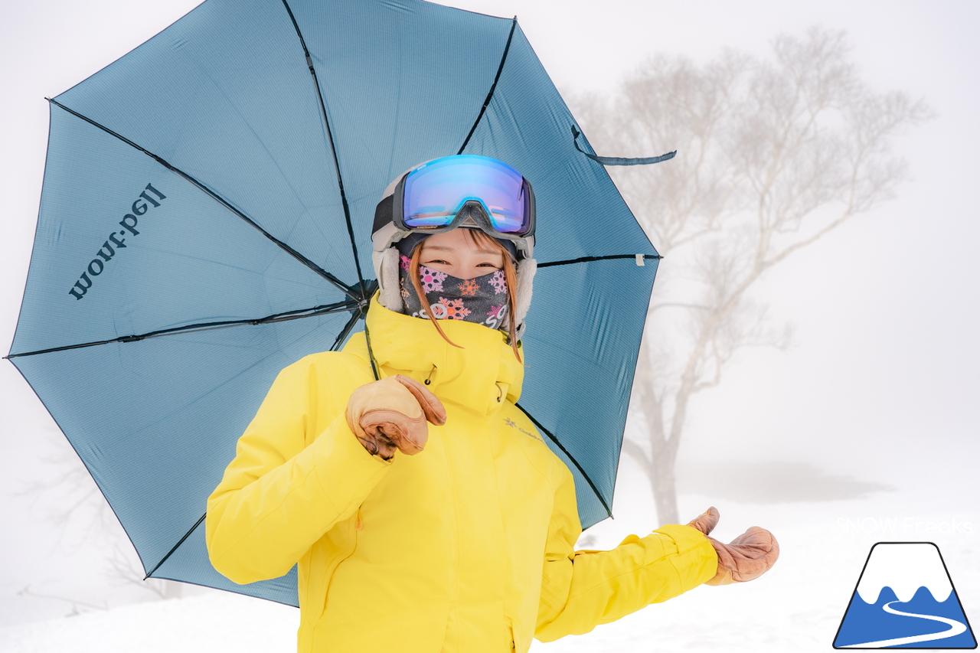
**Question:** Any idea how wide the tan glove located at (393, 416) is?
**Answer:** Probably around 10.9 cm.

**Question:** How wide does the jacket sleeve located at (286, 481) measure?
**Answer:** Around 15.2 cm, I'd say.

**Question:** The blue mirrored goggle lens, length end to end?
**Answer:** 17.4 cm, roughly.

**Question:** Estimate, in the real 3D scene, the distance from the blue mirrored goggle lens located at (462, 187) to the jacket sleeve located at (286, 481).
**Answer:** Somewhere around 49.1 cm.

